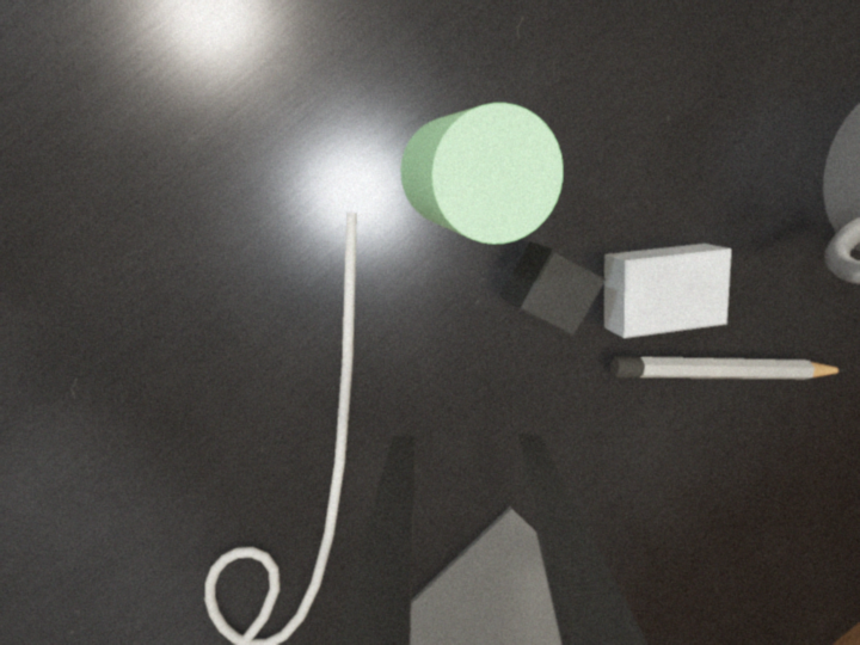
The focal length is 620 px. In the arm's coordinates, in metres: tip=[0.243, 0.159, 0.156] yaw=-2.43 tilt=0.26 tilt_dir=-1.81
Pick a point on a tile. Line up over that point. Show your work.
Tile: at (489, 593)
Spot straight below the gripper: (394, 326)
Offset right in the image ≈ 0.047 m
Offset up in the image ≈ -0.150 m
Image right, in the arm's axes = (cos(yaw), sin(yaw)) = (cos(-2.43), sin(-2.43)) = (-0.757, -0.653)
Image up, in the arm's axes = (-sin(yaw), cos(yaw)) = (0.653, -0.757)
Move = offset right × image right + offset up × image up = 0.047 × (-0.757, -0.653) + (-0.150) × (0.653, -0.757) = (-0.134, 0.083) m
Target = tip + move = (0.243, 0.159) + (-0.134, 0.083) = (0.109, 0.242) m
Distance to move = √((-0.134)² + 0.083²) = 0.158 m
Lined up to begin with (within 0.02 m)? 0.158 ≥ 0.02, so no
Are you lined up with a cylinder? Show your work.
Cylinder: at (484, 172)
Spot straight below the gripper: (394, 326)
Offset right in the image ≈ 0.022 m
Offset up in the image ≈ 0.070 m
Image right, in the arm's axes = (cos(yaw), sin(yaw)) = (cos(-2.43), sin(-2.43)) = (-0.757, -0.653)
Image up, in the arm's axes = (-sin(yaw), cos(yaw)) = (0.653, -0.757)
Move = offset right × image right + offset up × image up = 0.022 × (-0.757, -0.653) + 0.070 × (0.653, -0.757) = (0.029, -0.067) m
Target = tip + move = (0.243, 0.159) + (0.029, -0.067) = (0.272, 0.092) m
Distance to move = √(0.029² + (-0.067)²) = 0.073 m
Lined up (within 0.02 m)? 0.073 ≥ 0.02, so no
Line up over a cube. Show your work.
Cube: at (552, 288)
Spot straight below the gripper: (394, 326)
Offset right in the image ≈ 0.065 m
Offset up in the image ≈ 0.020 m
Image right, in the arm's axes = (cos(yaw), sin(yaw)) = (cos(-2.43), sin(-2.43)) = (-0.757, -0.653)
Image up, in the arm's axes = (-sin(yaw), cos(yaw)) = (0.653, -0.757)
Move = offset right × image right + offset up × image up = 0.065 × (-0.757, -0.653) + 0.020 × (0.653, -0.757) = (-0.036, -0.058) m
Target = tip + move = (0.243, 0.159) + (-0.036, -0.058) = (0.207, 0.101) m
Distance to move = √((-0.036)² + (-0.058)²) = 0.068 m
Lined up to begin with (within 0.02 m)? 0.068 ≥ 0.02, so no
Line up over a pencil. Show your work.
Pencil: at (717, 368)
Spot straight below the gripper: (394, 326)
Offset right in the image ≈ 0.166 m
Offset up in the image ≈ -0.031 m
Image right, in the arm's axes = (cos(yaw), sin(yaw)) = (cos(-2.43), sin(-2.43)) = (-0.757, -0.653)
Image up, in the arm's axes = (-sin(yaw), cos(yaw)) = (0.653, -0.757)
Move = offset right × image right + offset up × image up = 0.166 × (-0.757, -0.653) + (-0.031) × (0.653, -0.757) = (-0.146, -0.085) m
Target = tip + move = (0.243, 0.159) + (-0.146, -0.085) = (0.097, 0.074) m
Distance to move = √((-0.146)² + (-0.085)²) = 0.169 m
Lined up to begin with (within 0.02 m)? 0.169 ≥ 0.02, so no
